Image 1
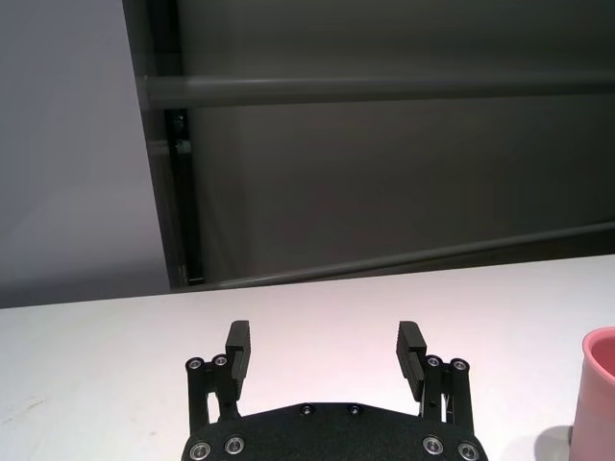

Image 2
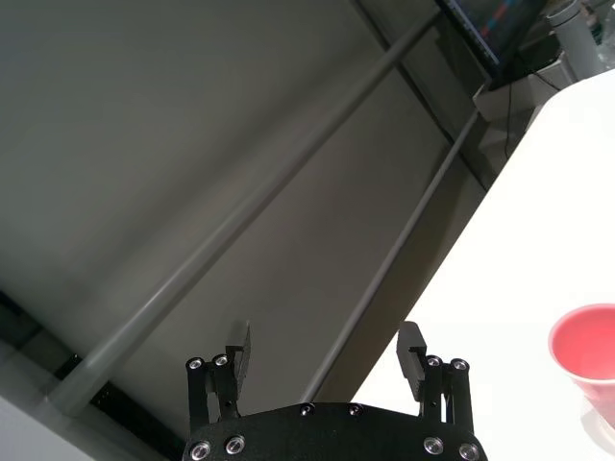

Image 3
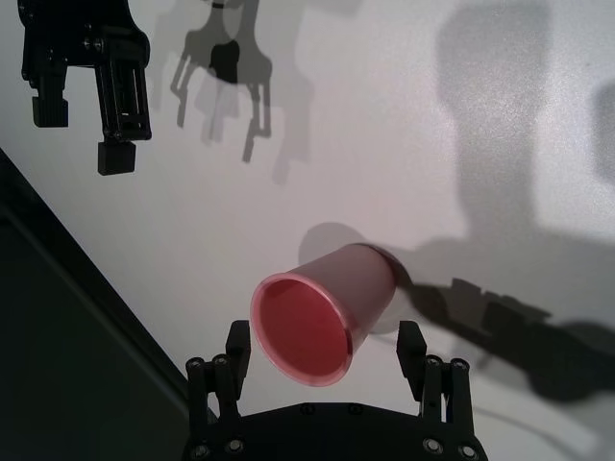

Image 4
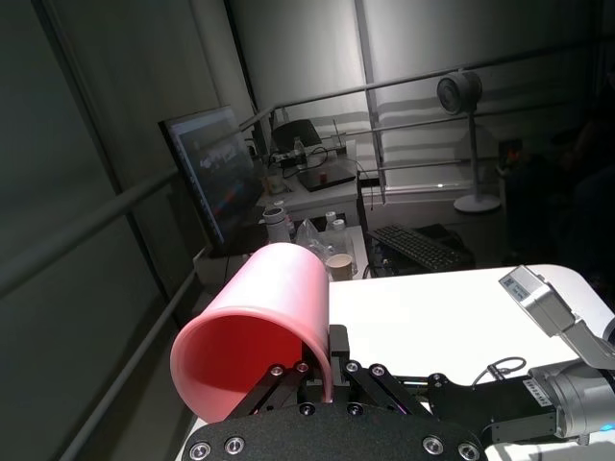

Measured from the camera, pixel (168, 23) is 189 cm away.
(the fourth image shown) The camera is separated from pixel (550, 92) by 292 cm.
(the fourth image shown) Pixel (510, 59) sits 289 cm from the camera.
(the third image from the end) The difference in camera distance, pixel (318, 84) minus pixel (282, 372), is 22 cm.
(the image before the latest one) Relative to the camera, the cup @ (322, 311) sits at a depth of 27 cm.
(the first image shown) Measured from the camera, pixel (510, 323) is 37 cm away.
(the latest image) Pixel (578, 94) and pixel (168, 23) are 298 cm apart.
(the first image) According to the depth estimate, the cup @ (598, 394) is 19 cm from the camera.
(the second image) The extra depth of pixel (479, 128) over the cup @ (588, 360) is 104 cm.
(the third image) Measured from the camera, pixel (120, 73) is 19 cm away.
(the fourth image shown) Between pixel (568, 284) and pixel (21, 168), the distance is 120 cm.
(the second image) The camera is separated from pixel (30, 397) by 44 cm.
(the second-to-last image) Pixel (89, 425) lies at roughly 80 cm from the camera.
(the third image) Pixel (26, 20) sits 22 cm from the camera.
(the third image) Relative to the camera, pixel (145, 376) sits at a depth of 94 cm.
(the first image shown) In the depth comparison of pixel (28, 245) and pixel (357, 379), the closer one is pixel (357, 379).
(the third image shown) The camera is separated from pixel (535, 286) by 21 cm.
